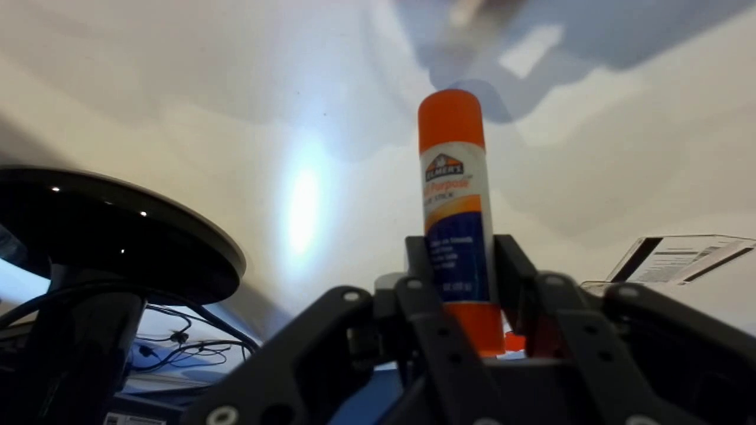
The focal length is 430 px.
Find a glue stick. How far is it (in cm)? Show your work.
Position in the image: (453, 221)
Edge pixels: (424, 227), (491, 221)
Size in pixels = √((491 - 424)² + (227 - 221)²) = 67 px
True size ≈ 2.5 cm
Distance = focal length · true size / size in pixels = 430 · 2.5 / 67 = 16.0 cm
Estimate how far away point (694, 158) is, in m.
0.242
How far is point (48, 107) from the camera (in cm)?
22.2
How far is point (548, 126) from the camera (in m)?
0.225
